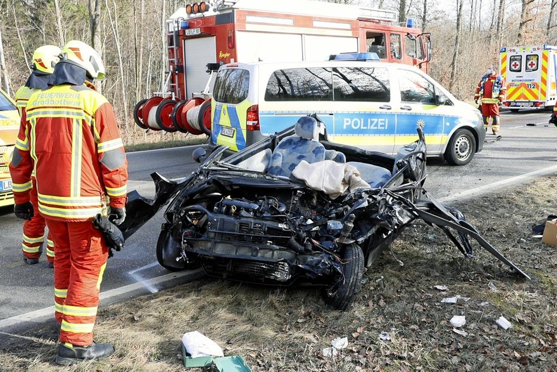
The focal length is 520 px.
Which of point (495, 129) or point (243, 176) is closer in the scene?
point (243, 176)

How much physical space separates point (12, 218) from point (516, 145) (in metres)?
10.3

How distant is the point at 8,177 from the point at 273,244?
368cm

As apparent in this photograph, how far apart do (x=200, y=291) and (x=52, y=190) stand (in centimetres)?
157

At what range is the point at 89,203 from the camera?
310cm

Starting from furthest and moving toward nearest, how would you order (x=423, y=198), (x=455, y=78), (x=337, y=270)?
1. (x=455, y=78)
2. (x=423, y=198)
3. (x=337, y=270)

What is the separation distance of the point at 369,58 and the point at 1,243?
6009 millimetres

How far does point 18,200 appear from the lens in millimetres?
3643

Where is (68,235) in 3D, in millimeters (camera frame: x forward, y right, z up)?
(3229, -1275, -302)

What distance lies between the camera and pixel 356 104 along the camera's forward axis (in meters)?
8.05

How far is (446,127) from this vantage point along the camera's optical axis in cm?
896

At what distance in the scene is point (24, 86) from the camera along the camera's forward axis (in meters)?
5.17

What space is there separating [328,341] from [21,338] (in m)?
2.03

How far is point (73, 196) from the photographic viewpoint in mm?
3058

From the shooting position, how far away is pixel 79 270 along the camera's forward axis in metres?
3.16

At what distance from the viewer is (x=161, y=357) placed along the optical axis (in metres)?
3.26

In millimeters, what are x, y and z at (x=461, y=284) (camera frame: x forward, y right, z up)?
(4340, 1520, -814)

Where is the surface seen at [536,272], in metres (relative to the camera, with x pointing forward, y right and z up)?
(4.53, 2.25, -0.75)

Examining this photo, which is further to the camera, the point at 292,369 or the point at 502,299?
the point at 502,299

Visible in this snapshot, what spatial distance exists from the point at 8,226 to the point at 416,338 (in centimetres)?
475

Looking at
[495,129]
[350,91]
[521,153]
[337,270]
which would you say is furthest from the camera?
[495,129]

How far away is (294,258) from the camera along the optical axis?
12.2 feet

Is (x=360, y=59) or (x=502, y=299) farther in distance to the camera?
(x=360, y=59)
